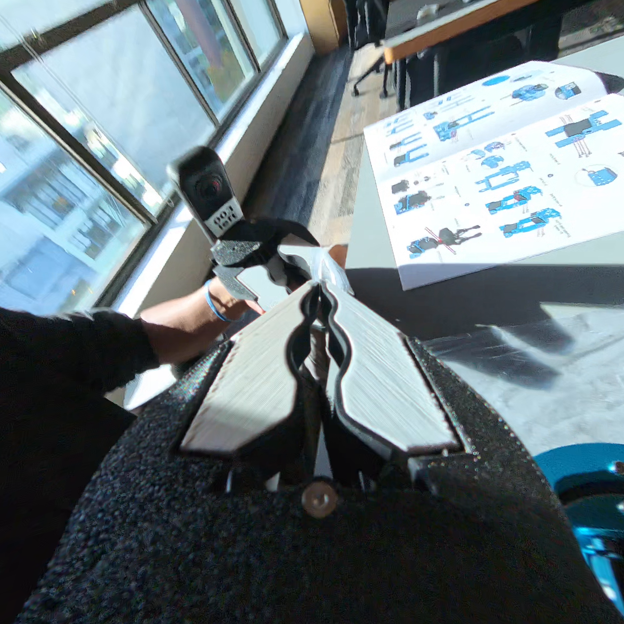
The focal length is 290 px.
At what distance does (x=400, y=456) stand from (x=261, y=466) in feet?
0.104

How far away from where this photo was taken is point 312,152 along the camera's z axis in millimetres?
2388

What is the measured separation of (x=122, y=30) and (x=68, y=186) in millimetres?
1103

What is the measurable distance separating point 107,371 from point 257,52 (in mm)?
4127

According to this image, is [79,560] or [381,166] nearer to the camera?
[79,560]

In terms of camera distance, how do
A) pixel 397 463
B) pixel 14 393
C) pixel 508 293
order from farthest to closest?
pixel 14 393 > pixel 508 293 > pixel 397 463

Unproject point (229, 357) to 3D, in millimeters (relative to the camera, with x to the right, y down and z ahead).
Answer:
(-24, 14, 89)

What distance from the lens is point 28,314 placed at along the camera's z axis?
0.340 metres

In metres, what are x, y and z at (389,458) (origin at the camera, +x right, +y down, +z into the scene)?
(0.017, 0.032, 0.063)

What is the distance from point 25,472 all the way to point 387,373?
35.4 cm

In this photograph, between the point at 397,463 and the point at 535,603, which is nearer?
the point at 535,603

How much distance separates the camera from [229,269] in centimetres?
28.4

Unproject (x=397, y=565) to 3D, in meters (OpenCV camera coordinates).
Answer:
(0.013, 0.038, 0.043)

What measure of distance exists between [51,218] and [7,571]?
1.788 metres

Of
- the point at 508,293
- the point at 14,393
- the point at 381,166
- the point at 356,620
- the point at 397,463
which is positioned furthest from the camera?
the point at 381,166

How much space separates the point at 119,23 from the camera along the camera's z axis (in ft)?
5.978

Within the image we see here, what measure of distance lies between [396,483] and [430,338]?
0.230 meters

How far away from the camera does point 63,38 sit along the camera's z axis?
1535 mm

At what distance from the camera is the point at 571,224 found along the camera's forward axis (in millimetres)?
269

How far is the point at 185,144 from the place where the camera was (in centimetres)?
222.7

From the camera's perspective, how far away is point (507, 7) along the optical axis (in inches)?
25.46

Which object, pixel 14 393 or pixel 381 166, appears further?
pixel 381 166

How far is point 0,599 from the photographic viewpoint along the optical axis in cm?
23.1
